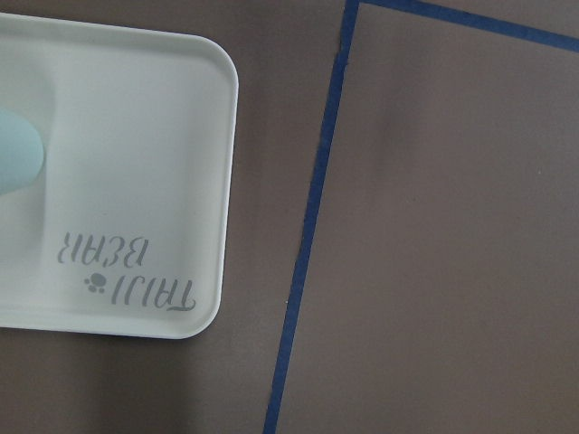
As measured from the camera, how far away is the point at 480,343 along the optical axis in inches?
14.00

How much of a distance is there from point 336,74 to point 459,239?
6.51 inches

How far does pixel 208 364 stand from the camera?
339 mm

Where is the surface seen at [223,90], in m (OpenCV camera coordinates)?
(-0.050, -0.093, 0.312)

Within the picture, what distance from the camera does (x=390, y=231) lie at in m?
0.337

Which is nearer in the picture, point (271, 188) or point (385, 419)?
point (271, 188)

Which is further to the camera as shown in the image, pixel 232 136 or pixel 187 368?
pixel 187 368

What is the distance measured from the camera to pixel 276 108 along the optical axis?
0.318 meters

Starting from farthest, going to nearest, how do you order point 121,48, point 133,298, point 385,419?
point 385,419, point 133,298, point 121,48

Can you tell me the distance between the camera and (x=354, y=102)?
0.323m

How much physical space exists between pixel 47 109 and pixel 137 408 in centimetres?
24.2

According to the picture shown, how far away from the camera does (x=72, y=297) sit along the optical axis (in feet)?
1.059

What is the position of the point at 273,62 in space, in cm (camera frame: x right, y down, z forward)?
(-1.3, -11.5, 31.4)

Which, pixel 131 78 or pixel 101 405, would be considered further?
pixel 101 405

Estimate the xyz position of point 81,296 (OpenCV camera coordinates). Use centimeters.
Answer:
(-16.1, 6.2, 32.3)

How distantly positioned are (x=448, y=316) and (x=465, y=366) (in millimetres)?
48

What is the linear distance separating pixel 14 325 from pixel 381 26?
0.360 metres

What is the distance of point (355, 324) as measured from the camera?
13.57 inches

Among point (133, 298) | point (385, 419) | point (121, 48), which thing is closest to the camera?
point (121, 48)

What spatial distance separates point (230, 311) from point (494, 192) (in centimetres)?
23.5

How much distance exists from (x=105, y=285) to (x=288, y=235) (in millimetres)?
147

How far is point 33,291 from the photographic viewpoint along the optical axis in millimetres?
320

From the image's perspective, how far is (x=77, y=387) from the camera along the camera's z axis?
333mm
